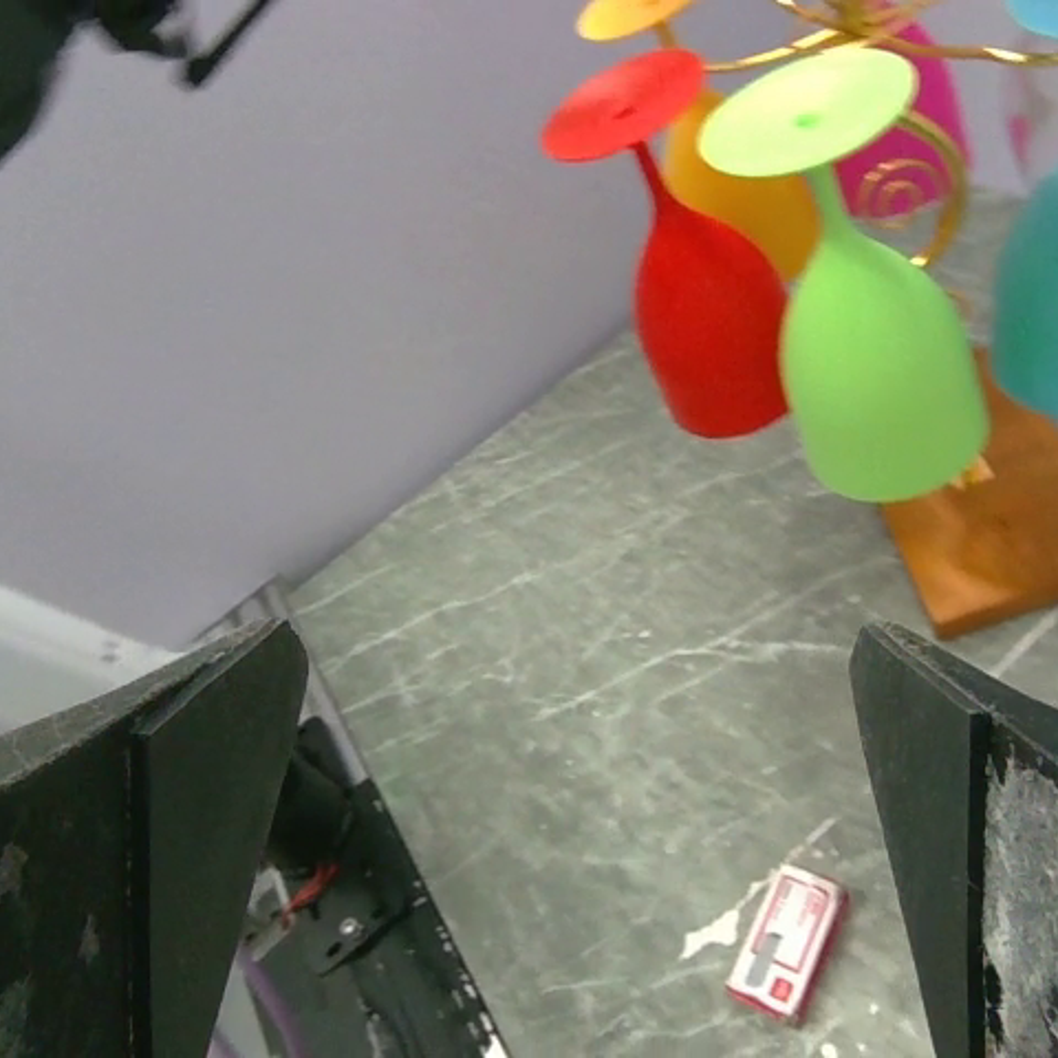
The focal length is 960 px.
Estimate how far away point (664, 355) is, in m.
0.47
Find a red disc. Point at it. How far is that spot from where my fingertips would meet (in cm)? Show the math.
Where the fingertips would meet: pixel (575, 645), depth ~ 14.9 cm
Red disc: pixel (624, 104), depth ~ 39.8 cm
Forward = object depth - fingertip depth = 39.8 - 14.9 = 24.9 cm
Right of the fingertips ~ 1.1 cm
Down from the fingertips ~ -19.4 cm
Distance = sqrt(forward**2 + right**2 + down**2) = sqrt(24.9**2 + 1.1**2 + (-19.4)**2) = 31.6 cm
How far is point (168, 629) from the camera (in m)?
0.84
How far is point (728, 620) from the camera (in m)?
0.64
